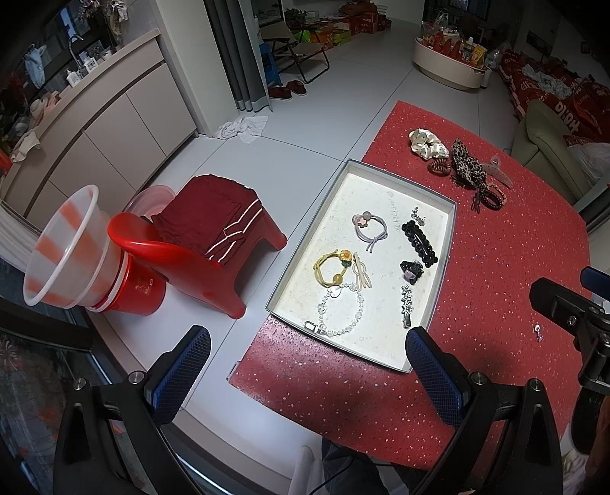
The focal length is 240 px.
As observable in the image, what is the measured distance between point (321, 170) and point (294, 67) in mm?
1464

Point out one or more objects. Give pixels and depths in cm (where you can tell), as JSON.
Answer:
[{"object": "grey-rimmed white tray", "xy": [446, 243], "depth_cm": 32.7}, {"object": "small earring", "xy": [538, 331]}, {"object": "bead bracelet", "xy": [341, 312]}]

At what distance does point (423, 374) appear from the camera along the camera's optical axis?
0.086 metres

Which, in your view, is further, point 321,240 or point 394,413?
point 321,240

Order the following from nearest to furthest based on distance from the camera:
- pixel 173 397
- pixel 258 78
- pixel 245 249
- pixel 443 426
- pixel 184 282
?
pixel 173 397 < pixel 443 426 < pixel 184 282 < pixel 245 249 < pixel 258 78

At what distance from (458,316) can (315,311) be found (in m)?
0.225

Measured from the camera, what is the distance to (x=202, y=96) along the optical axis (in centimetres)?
104.0

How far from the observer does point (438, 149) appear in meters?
0.398

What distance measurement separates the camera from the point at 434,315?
0.311 m

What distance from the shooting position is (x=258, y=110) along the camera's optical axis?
4.506ft

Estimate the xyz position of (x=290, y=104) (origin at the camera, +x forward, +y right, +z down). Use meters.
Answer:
(1.383, -0.119, -1.089)

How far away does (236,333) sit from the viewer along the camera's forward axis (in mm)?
892

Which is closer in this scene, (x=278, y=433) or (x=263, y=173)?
(x=278, y=433)

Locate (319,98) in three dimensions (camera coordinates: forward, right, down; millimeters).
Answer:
(1400, 82, -1162)

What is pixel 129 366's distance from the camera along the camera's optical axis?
29.11 inches

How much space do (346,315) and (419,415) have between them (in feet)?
0.637

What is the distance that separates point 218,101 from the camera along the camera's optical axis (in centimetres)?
116.4

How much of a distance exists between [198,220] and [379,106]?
4.731 feet
